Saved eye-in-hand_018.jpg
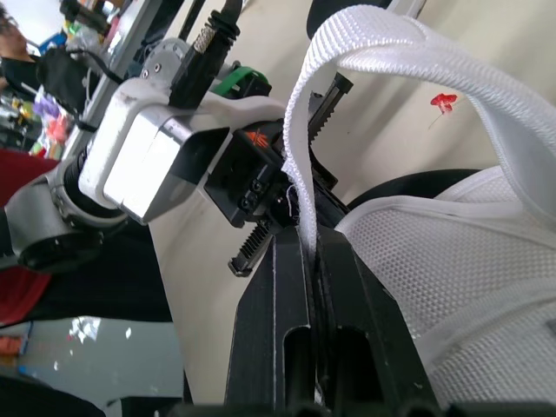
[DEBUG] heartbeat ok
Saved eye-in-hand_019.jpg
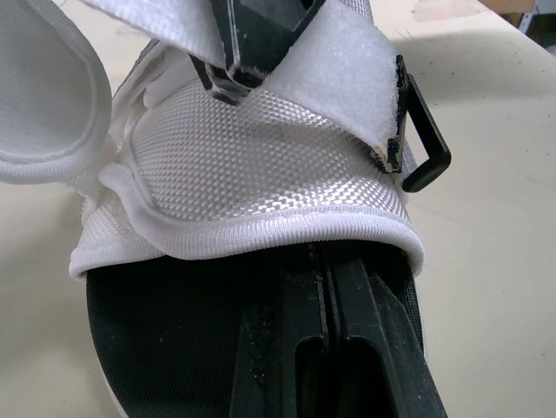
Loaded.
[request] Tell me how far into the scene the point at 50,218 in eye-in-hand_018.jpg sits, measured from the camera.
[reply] 26.8 cm
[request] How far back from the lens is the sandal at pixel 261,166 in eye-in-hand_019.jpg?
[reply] 7.4 cm
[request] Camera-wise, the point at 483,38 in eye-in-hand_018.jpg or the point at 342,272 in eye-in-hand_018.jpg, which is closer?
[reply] the point at 342,272 in eye-in-hand_018.jpg
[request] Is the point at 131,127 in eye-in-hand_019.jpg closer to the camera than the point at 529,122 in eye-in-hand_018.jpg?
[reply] no
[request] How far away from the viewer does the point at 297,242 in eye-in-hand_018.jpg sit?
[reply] 8.0 cm
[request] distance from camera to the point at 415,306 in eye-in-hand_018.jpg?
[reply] 10.1 cm
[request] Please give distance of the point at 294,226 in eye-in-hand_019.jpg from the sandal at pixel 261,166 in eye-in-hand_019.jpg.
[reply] 1.7 cm
